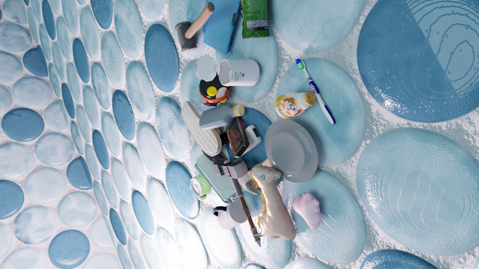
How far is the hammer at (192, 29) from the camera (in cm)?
103.4
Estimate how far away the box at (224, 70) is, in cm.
96.6
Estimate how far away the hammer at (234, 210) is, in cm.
111.7
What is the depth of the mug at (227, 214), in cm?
119.3
